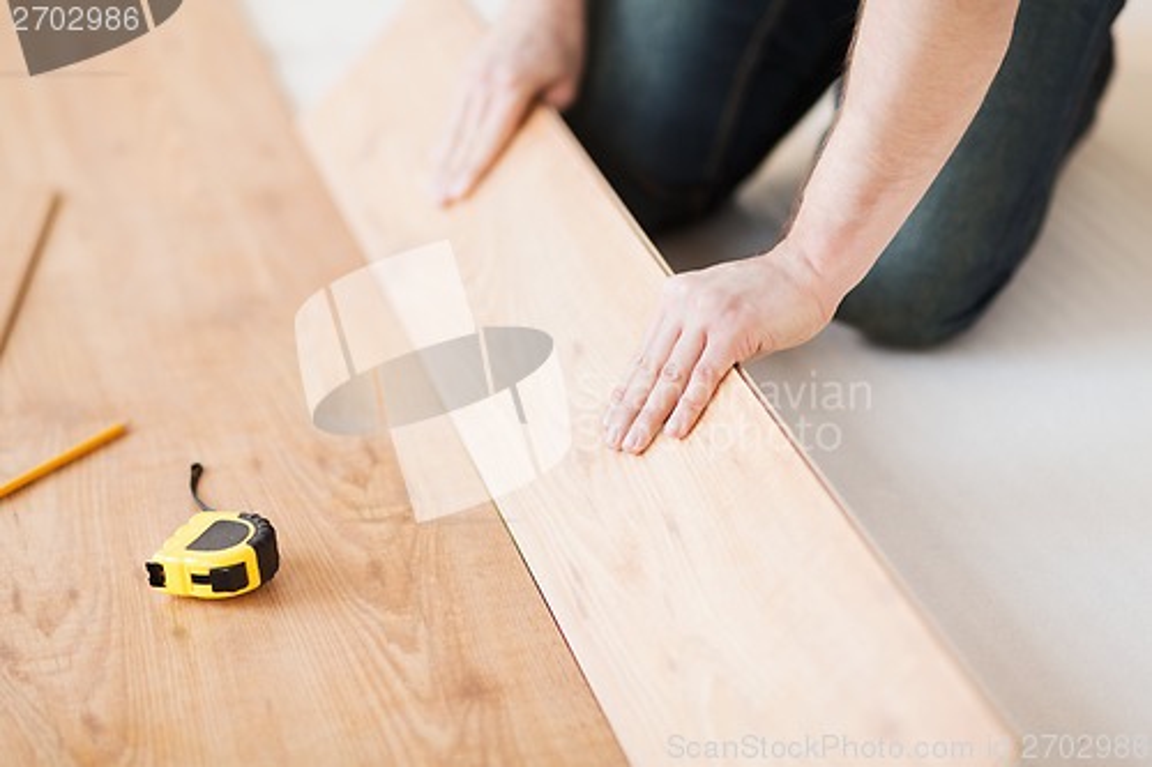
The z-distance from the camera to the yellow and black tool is 1.2 metres.
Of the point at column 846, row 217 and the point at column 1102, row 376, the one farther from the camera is the point at column 1102, row 376.
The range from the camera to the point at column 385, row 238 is 1.6 metres.
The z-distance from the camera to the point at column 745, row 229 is 1.7 metres.
